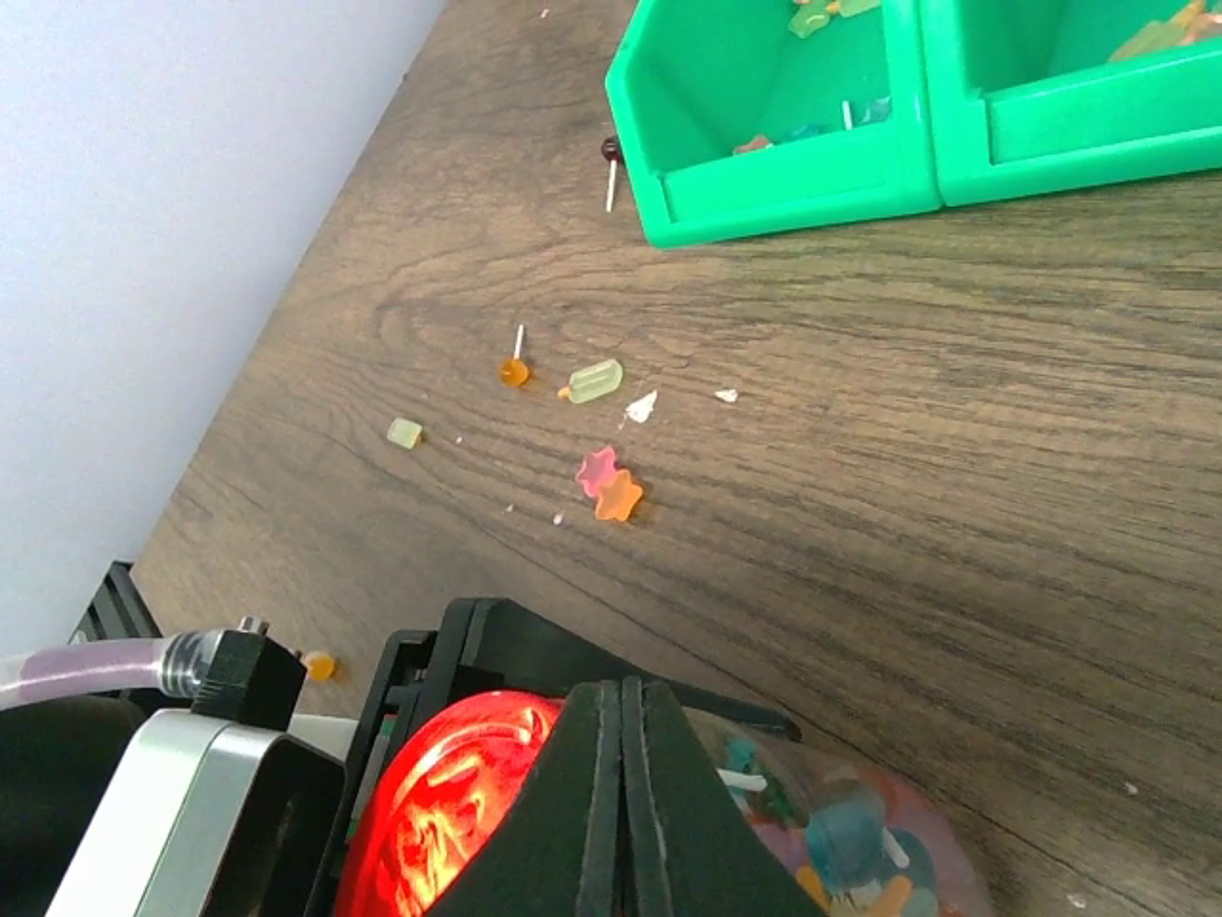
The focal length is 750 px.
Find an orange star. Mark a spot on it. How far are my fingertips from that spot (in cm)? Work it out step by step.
Where the fingertips would meet: at (619, 727), depth ≈ 9.5 cm
Orange star: at (621, 491), depth ≈ 29.8 cm
Ahead = object depth - fingertip depth = 29.8 - 9.5 = 20.3 cm
Right of the fingertips ≈ 0.4 cm
Down from the fingertips ≈ -2.1 cm
Distance = √(ahead² + right² + down²) = √(20.3² + 0.4² + (-2.1)²) = 20.4 cm
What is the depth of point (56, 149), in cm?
59.7
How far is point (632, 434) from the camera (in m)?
0.313
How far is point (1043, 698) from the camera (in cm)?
18.3
